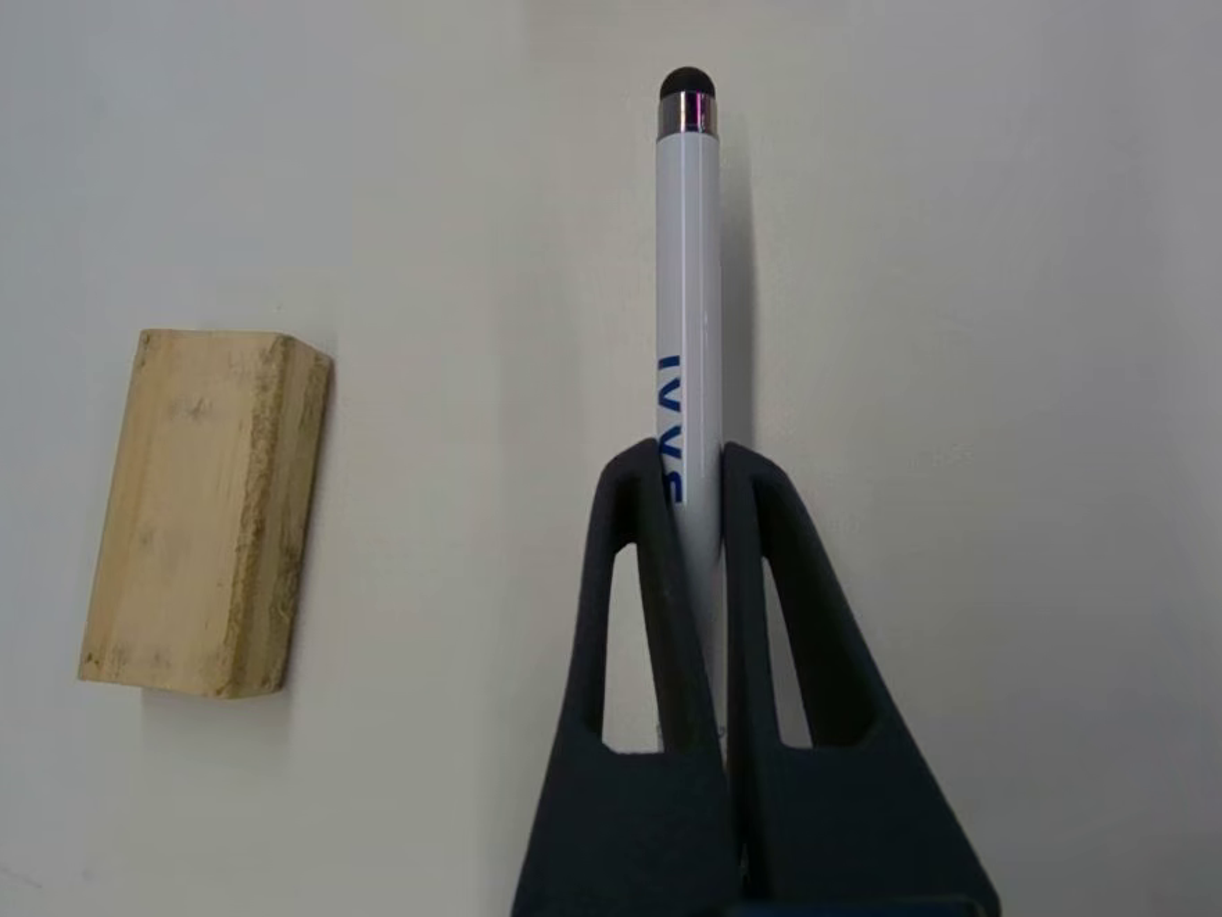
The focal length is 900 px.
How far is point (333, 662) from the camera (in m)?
0.152
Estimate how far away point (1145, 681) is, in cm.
12.4
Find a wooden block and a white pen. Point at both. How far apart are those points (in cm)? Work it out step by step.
Wooden block: at (214, 462), depth ~ 14.2 cm
White pen: at (690, 316), depth ~ 11.7 cm
Difference in the image plane ~ 7.6 cm
Depth difference = 14.2 - 11.7 = 2.5 cm
Total distance = sqrt(difference in the image plane**2 + depth difference**2) = sqrt(7.6**2 + 2.5**2) = 8.0 cm
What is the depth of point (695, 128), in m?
0.120
